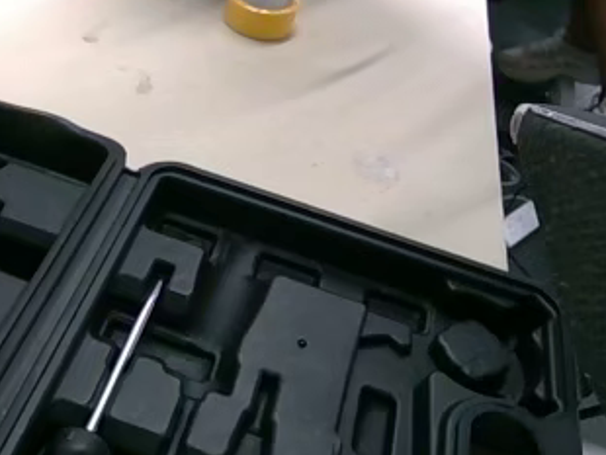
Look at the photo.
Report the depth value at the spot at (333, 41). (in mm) 497
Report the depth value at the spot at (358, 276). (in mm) 336
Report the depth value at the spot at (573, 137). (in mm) 91
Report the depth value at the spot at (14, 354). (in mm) 248
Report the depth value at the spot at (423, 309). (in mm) 338
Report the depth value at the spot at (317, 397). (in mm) 280
